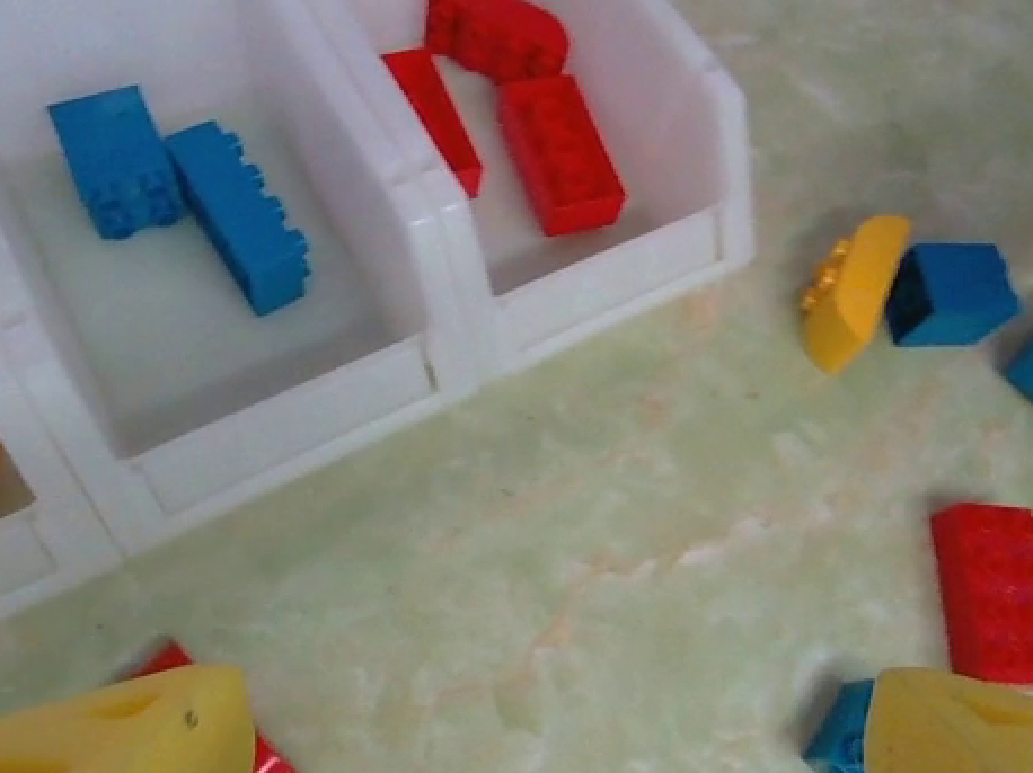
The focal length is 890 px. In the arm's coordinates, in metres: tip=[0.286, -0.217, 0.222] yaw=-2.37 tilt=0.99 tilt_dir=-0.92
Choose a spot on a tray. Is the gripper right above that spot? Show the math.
Tray: pixel (594, 278)
Where the gripper would land: (442, 764)
Error right in the picture ≈ 0.040 m
Error up in the picture ≈ 0.154 m
Picture right, in the arm's axes = (cos(yaw), sin(yaw)) = (cos(-2.37), sin(-2.37)) = (-0.717, -0.697)
Picture up, in the arm's axes = (-sin(yaw), cos(yaw)) = (0.697, -0.717)
Move = error right × picture right + error up × picture up = 0.040 × (-0.717, -0.697) + 0.154 × (0.697, -0.717) = (0.079, -0.138) m
New position = tip + move = (0.286, -0.217) + (0.079, -0.138) = (0.365, -0.355) m
Length of the move = √(0.079² + (-0.138)²) = 0.159 m
Lined up (within 0.02 m)? 0.159 ≥ 0.02, so no
